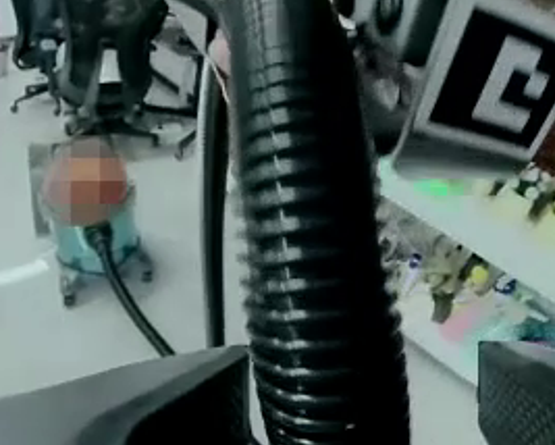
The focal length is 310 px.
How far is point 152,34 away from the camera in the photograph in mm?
1639

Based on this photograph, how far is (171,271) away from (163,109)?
1590mm

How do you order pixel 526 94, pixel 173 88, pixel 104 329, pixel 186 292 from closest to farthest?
pixel 526 94 < pixel 104 329 < pixel 186 292 < pixel 173 88

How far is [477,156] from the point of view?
0.10m

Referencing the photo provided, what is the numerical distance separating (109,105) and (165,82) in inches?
73.65

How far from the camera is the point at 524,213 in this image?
2.578ft

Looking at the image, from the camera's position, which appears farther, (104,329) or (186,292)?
(186,292)

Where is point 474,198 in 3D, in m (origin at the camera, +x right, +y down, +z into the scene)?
(0.634, -0.070, 0.878)

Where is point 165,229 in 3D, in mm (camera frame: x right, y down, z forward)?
(-517, 37, 1479)

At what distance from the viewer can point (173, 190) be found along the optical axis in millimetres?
1735

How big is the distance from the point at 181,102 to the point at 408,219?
2366mm

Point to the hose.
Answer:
[304,290]

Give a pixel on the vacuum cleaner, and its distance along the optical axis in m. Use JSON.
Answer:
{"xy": [90, 211], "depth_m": 0.976}

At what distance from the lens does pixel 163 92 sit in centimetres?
306.0

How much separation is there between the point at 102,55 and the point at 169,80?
73.74 inches

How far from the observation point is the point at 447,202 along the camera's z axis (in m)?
0.83

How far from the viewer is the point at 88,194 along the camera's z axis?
96.7cm

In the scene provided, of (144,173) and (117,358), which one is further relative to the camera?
(144,173)

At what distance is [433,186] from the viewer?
0.86 m
